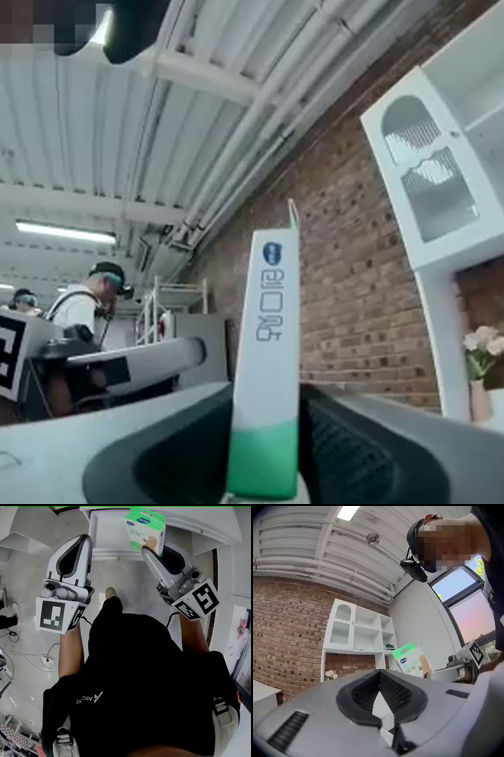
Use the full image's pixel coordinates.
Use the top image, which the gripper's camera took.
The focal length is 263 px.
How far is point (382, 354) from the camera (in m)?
1.15
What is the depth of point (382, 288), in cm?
120.1
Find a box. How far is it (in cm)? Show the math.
Location: (267, 365)
Edge pixels: (238, 351), (299, 352)
Apparent size = sqrt((299 - 238)^2 + (352 - 351)^2) = 61 px
True size: about 2.4 cm
Distance from the camera = focal length * true size / apparent size = 263 * 2.4 / 61 = 10.3 cm
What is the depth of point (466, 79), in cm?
76.1
